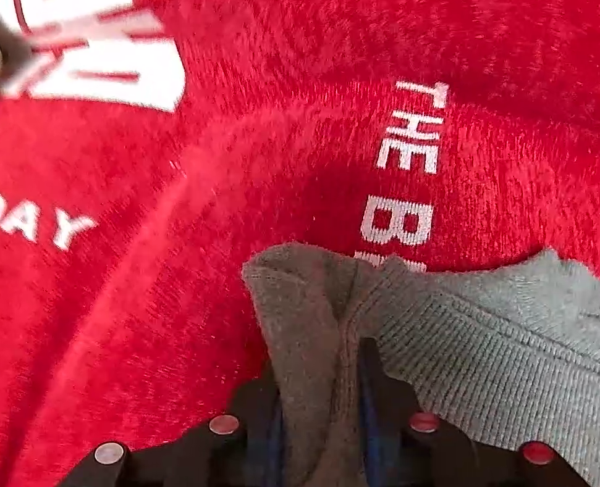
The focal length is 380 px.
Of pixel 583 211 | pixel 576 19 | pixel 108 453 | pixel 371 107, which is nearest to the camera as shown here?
pixel 108 453

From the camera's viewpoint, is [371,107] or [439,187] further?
[371,107]

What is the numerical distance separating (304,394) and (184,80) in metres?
0.259

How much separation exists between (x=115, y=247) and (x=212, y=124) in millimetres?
111

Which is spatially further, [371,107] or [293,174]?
[371,107]

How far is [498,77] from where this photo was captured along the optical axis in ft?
0.547

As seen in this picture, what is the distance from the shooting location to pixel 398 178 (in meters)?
0.191

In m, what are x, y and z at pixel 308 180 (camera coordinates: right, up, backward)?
(0.004, 0.033, -0.197)

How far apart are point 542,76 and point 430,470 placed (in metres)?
0.182

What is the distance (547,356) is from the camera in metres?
0.121

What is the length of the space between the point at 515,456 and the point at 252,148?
20.5 cm

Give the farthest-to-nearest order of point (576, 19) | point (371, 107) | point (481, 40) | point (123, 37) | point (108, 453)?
point (123, 37) → point (371, 107) → point (481, 40) → point (576, 19) → point (108, 453)

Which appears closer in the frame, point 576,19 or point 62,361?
point 576,19

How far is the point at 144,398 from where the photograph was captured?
0.144 m

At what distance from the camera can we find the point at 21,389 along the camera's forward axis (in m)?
0.160

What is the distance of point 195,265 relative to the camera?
17.8 centimetres

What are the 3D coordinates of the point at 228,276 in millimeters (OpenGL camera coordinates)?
(-32, -15, -171)

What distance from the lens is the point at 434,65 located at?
182mm

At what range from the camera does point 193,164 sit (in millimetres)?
235

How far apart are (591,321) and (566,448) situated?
0.058 m

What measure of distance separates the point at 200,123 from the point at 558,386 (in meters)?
0.270

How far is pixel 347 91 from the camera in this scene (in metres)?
0.227

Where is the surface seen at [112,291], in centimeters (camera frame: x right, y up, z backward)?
(-10.2, -2.5, -18.8)
